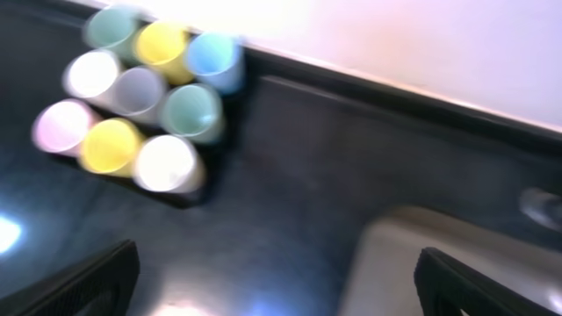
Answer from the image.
Query: The yellow cup at (114, 140) vs. the pink cup at (65, 121) — which is nearer the gripper?
Result: the yellow cup
